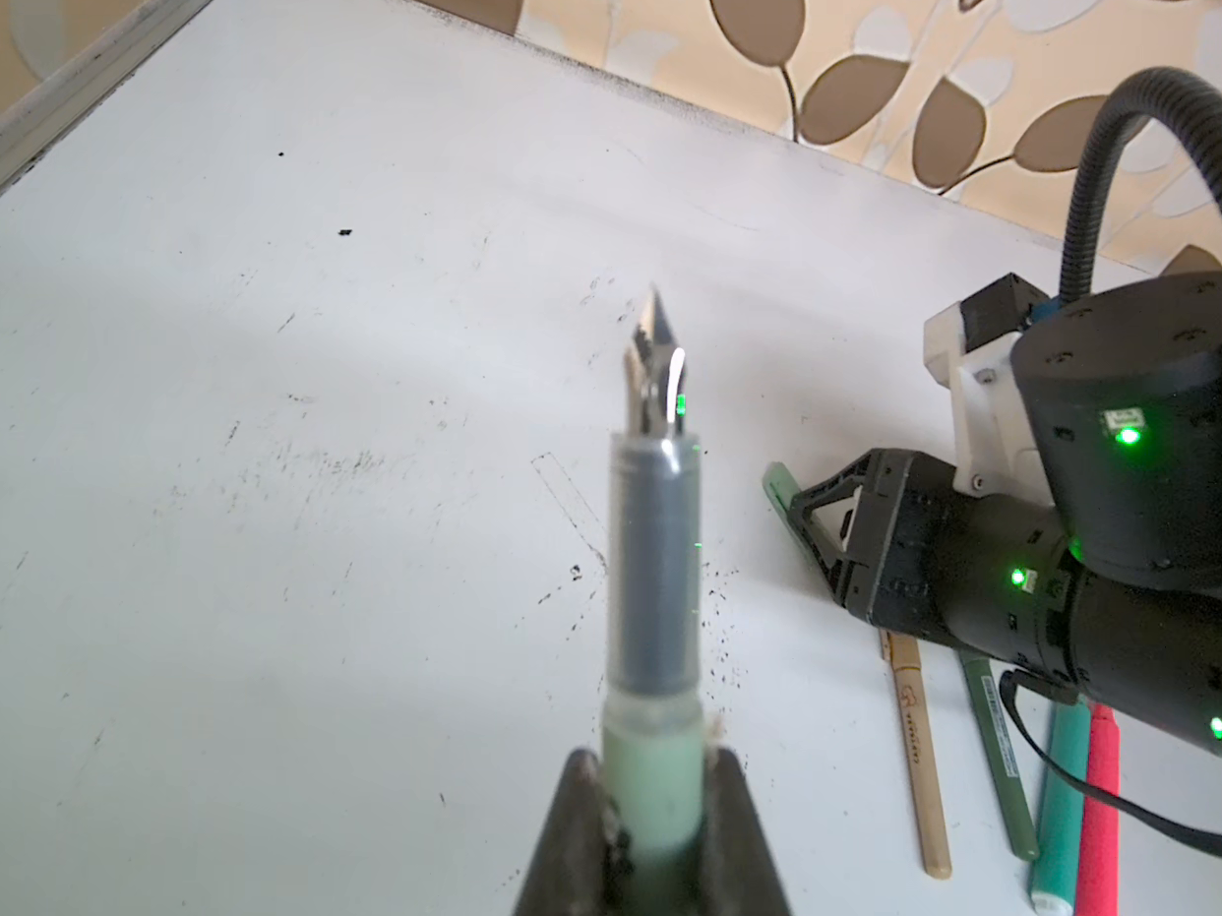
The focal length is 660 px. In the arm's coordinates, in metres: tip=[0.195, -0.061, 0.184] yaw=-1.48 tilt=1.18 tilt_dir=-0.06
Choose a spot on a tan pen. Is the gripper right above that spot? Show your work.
Tan pen: at (920, 791)
Where the gripper would land: (478, 900)
Gap right in the image ≈ 0.184 m
Gap up in the image ≈ 0.042 m
Image right, in the arm's axes = (cos(yaw), sin(yaw)) = (cos(-1.48), sin(-1.48)) = (0.091, -0.996)
Image up, in the arm's axes = (-sin(yaw), cos(yaw)) = (0.996, 0.091)
Move = gap right × image right + gap up × image up = 0.184 × (0.091, -0.996) + 0.042 × (0.996, 0.091) = (0.059, -0.179) m
Goal = tip + move = (0.195, -0.061) + (0.059, -0.179) = (0.254, -0.240) m
Distance to move = √(0.059² + (-0.179)²) = 0.188 m
Lined up (within 0.02 m)? 0.188 ≥ 0.02, so no
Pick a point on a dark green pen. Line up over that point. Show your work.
Dark green pen: at (1011, 795)
Where the gripper would land: (478, 900)
Gap right in the image ≈ 0.231 m
Gap up in the image ≈ 0.042 m
Image right, in the arm's axes = (cos(yaw), sin(yaw)) = (cos(-1.48), sin(-1.48)) = (0.091, -0.996)
Image up, in the arm's axes = (-sin(yaw), cos(yaw)) = (0.996, 0.091)
Move = gap right × image right + gap up × image up = 0.231 × (0.091, -0.996) + 0.042 × (0.996, 0.091) = (0.063, -0.226) m
Goal = tip + move = (0.195, -0.061) + (0.063, -0.226) = (0.258, -0.287) m
Distance to move = √(0.063² + (-0.226)²) = 0.235 m
Already lined up (within 0.02 m)? 0.235 ≥ 0.02, so no
